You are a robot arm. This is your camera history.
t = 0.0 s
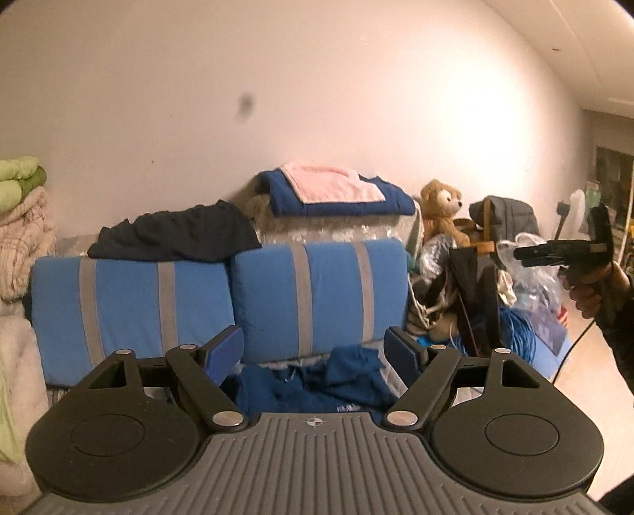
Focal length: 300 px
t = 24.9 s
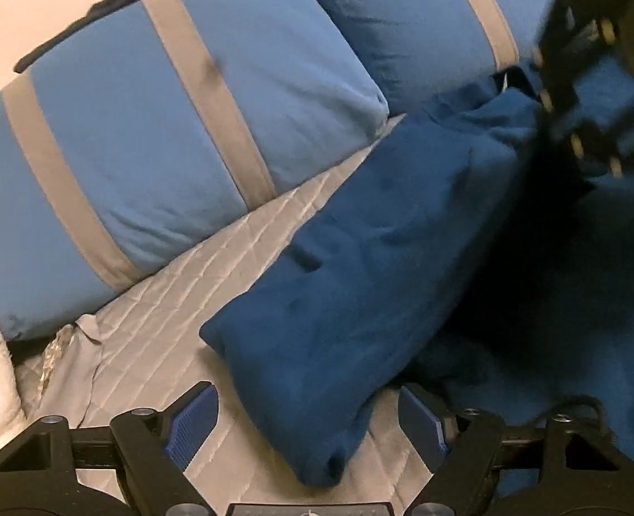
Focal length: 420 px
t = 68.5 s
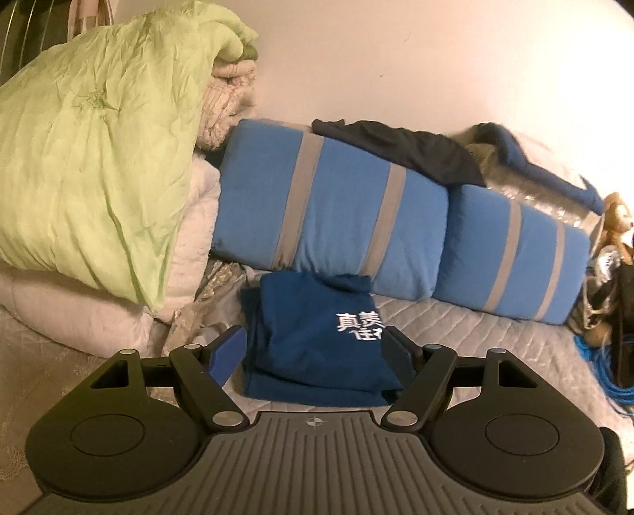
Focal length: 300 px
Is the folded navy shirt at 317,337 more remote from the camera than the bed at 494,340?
no
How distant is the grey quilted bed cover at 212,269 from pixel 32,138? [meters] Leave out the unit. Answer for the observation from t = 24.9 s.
0.273
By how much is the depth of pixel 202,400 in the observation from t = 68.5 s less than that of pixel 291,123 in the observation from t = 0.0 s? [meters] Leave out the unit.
0.891
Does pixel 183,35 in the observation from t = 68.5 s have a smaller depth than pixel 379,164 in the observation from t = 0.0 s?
yes
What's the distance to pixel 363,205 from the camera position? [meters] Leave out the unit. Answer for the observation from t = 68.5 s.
0.623
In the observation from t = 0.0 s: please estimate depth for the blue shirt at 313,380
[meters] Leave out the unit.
0.731
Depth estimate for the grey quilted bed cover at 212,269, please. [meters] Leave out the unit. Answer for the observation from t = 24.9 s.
0.438
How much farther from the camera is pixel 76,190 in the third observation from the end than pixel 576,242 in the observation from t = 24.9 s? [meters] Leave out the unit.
0.502
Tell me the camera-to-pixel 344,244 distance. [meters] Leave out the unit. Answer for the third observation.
0.637
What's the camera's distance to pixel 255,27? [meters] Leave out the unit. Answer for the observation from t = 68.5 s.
0.716
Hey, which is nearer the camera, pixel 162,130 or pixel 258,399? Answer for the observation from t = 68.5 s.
pixel 162,130
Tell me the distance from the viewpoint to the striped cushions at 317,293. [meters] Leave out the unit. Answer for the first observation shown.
0.815
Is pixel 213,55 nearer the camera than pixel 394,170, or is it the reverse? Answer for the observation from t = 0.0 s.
pixel 213,55
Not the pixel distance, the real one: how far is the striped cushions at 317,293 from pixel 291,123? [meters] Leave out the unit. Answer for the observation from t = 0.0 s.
0.605
